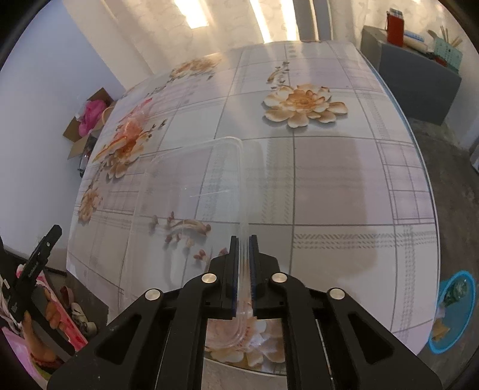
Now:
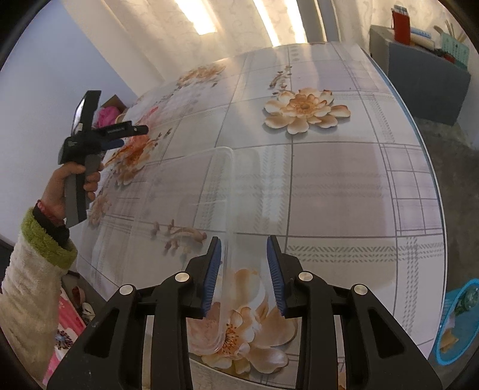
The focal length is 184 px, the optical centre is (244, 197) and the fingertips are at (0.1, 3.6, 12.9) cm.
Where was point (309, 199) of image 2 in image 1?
[312, 189]
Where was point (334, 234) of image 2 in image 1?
[338, 222]
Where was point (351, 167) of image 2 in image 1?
[351, 161]
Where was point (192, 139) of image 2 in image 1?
[189, 130]
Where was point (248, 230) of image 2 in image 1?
[255, 220]
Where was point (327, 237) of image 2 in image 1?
[331, 225]
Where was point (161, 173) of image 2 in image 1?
[158, 165]
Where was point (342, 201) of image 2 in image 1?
[344, 192]
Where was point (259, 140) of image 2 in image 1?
[260, 132]
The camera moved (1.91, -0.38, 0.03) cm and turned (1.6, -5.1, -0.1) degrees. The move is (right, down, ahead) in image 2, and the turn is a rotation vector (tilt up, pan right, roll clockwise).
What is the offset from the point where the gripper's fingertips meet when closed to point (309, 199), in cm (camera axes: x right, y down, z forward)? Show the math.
Match in image 1: (312, 189)
Lens distortion: too large to triangulate
Estimated depth ≈ 14.6 cm
Right of the camera ≈ 5.4 cm
Down from the camera ≈ 0.1 cm
From the fingertips = (right, down, depth) - fingertips = (5.4, 0.1, 14.6) - (0.1, 3.6, 12.9) = (5.3, -3.5, 1.7) cm
Between the fingers? no
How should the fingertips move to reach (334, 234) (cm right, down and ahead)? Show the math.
Match in image 1: (338, 222)
Lens distortion: noticeable, but triangulation still works here
Corrected for the turn = (338, 222) rotated by (-1.6, 5.1, 0.1) degrees = (360, 229)
Disparity in x = 360 - 334 = 26 px
Pixels from centre = 360 - 244 = 116 px
Depth = (focal length × move right - pixels from centre × move ahead) / disparity = (184 × 1.91 - 116 × 0.03) / 26 = (351.44 - 3.48) / 26 = 347.96 / 26 = 13.4 cm
Right of the camera ≈ 7.3 cm
Down from the camera ≈ 2.9 cm
From the fingertips = (right, down, depth) - fingertips = (7.3, 2.9, 13.4) - (0.1, 3.6, 12.9) = (7.2, -0.7, 0.5) cm
Between the fingers? no
